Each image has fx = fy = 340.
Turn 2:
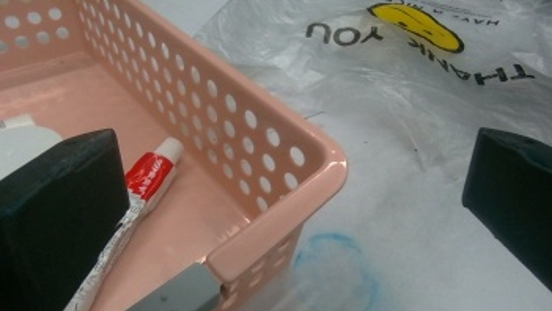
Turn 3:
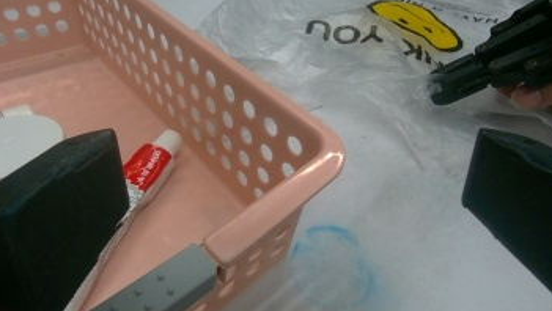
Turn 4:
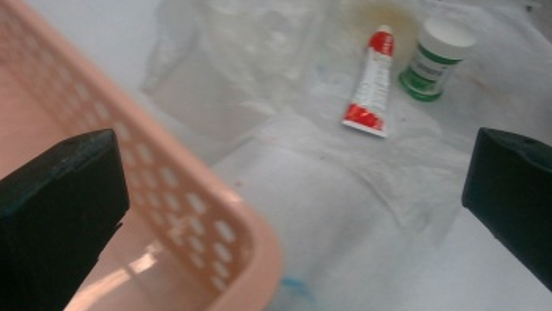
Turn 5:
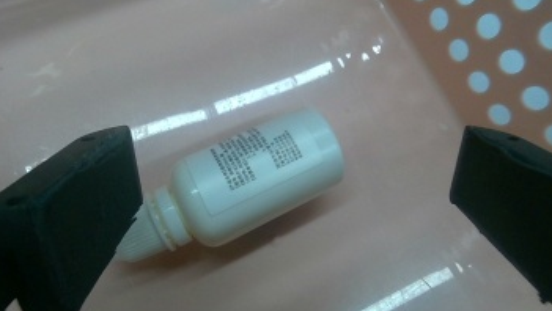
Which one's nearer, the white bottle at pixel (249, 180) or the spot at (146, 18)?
The white bottle at pixel (249, 180)

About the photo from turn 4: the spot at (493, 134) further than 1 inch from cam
Yes

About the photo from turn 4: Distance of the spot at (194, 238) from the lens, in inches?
5.5 inches

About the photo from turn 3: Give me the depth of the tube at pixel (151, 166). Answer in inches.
7.6 inches

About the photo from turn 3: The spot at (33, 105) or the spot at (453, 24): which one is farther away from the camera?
The spot at (453, 24)

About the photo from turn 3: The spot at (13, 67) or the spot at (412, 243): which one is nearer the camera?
The spot at (412, 243)

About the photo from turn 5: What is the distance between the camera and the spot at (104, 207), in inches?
2.9 inches

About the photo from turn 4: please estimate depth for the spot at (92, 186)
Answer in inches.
2.8 inches

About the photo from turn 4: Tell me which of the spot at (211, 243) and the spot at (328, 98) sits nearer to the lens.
The spot at (211, 243)

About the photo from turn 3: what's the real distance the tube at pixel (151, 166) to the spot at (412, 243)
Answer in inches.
6.2 inches

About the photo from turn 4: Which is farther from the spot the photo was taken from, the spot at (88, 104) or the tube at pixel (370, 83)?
The tube at pixel (370, 83)

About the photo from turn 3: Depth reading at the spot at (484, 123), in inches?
11.2 inches

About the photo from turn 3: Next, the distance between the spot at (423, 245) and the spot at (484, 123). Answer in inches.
5.8 inches

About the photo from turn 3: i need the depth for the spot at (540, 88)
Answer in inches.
9.5 inches

